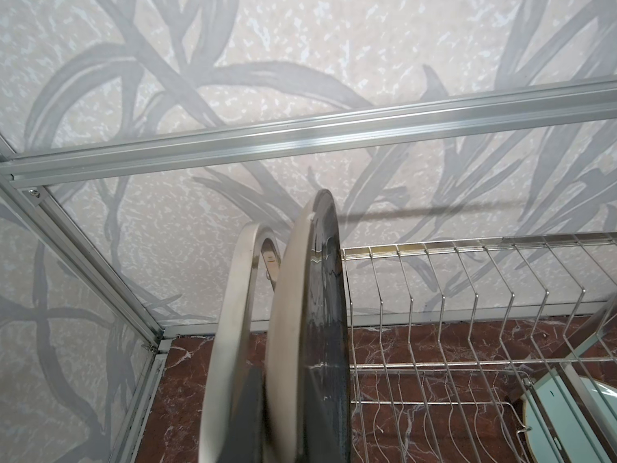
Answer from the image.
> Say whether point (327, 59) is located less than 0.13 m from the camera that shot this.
No.
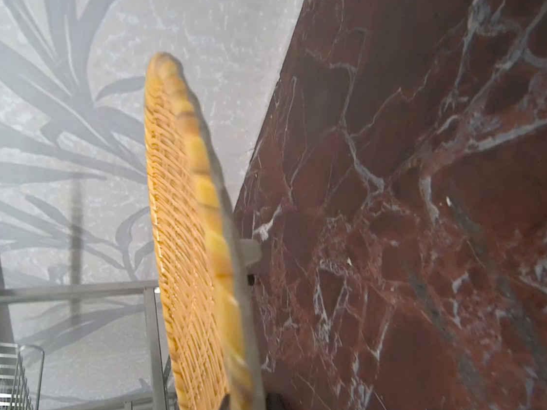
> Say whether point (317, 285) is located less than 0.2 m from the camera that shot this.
No.
